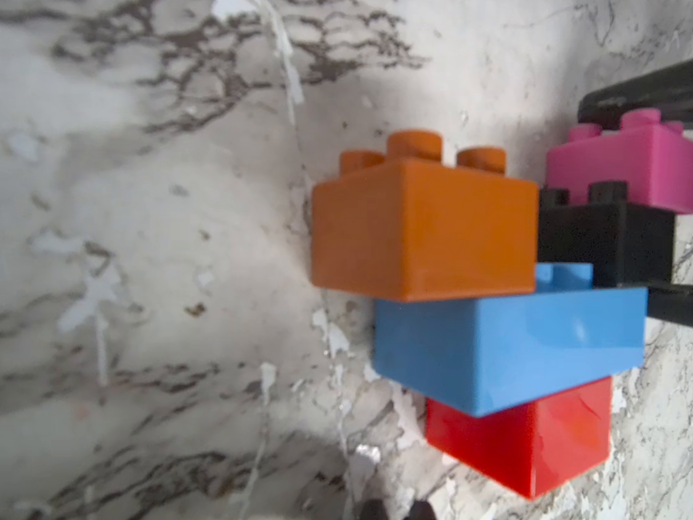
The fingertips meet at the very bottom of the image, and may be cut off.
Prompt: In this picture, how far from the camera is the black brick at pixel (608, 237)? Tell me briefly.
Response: It's 9.3cm away.

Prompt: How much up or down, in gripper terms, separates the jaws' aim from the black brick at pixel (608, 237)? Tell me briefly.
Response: It's 5.4cm up.

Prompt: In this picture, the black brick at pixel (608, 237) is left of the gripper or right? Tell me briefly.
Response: Right, that's it.

